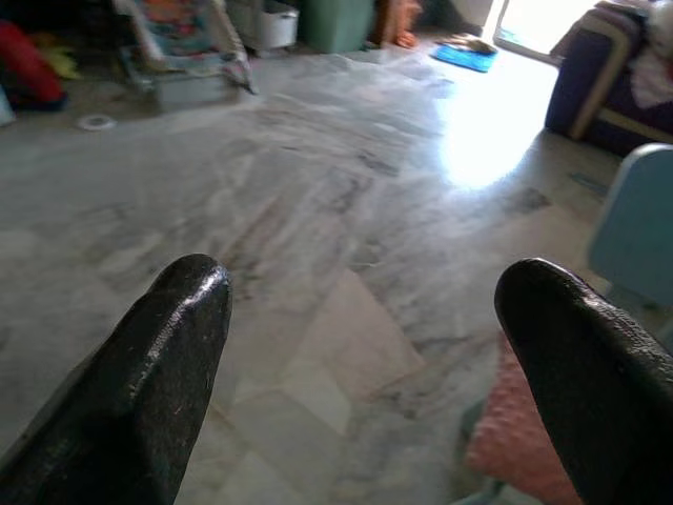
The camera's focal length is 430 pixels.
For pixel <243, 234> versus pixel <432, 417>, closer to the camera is pixel <432, 417>.
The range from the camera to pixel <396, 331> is 1064 millimetres.
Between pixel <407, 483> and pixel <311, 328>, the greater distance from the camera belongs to pixel <311, 328>.
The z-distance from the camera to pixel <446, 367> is 1006 millimetres.
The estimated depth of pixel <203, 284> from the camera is 87 millimetres.
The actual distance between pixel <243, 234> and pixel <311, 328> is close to 382 millimetres.
